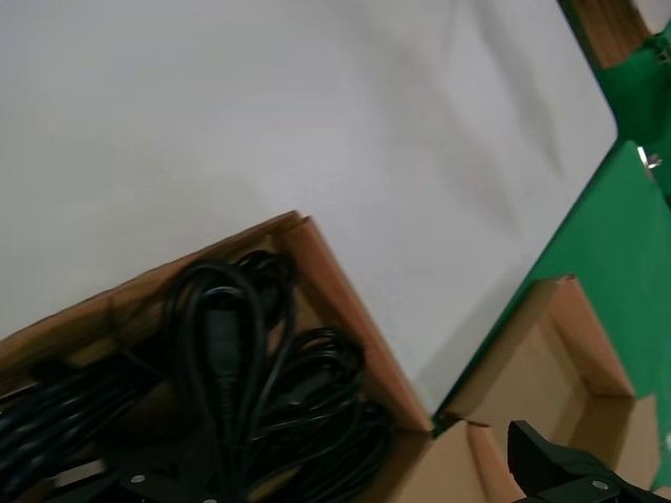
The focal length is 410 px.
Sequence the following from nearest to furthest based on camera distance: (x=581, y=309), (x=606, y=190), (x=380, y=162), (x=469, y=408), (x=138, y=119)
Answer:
(x=138, y=119)
(x=469, y=408)
(x=380, y=162)
(x=581, y=309)
(x=606, y=190)

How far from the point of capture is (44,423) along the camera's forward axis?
175mm

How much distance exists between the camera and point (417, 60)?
46.5cm

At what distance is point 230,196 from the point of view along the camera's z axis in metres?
0.30

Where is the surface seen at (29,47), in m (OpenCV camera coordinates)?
(-0.181, -0.122, 0.240)

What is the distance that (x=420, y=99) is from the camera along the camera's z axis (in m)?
0.45

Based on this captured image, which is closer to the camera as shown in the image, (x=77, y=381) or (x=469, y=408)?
(x=77, y=381)

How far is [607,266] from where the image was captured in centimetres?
63.6

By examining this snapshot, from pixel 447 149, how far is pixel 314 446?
34.0 centimetres

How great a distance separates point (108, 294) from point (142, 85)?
159 millimetres

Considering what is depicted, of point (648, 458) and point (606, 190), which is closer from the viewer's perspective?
point (648, 458)

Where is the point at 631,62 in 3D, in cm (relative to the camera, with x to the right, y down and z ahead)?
(81.4, -53.2, 112.5)

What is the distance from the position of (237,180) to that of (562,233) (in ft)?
1.56

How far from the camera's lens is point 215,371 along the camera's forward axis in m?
0.21

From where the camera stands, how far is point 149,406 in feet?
0.78

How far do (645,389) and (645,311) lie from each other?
0.13m

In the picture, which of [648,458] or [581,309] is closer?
[581,309]

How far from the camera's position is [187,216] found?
27.5 cm

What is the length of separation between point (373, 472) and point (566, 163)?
0.56 meters

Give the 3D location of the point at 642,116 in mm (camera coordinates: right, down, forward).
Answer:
(887, -401, 1183)

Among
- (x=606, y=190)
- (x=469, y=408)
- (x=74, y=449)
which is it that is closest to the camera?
(x=74, y=449)

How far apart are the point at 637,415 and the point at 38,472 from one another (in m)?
0.59

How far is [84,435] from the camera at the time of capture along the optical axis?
18.8 cm
